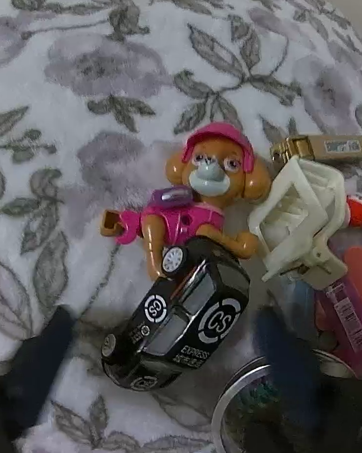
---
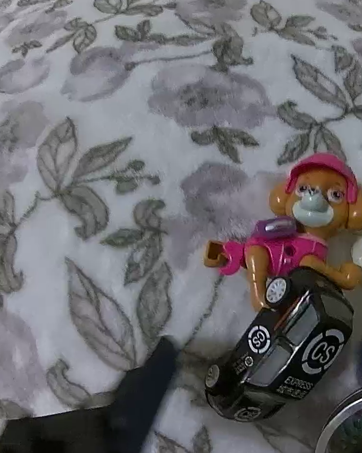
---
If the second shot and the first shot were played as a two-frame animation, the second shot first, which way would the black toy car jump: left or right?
left

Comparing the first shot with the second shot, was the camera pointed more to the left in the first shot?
no

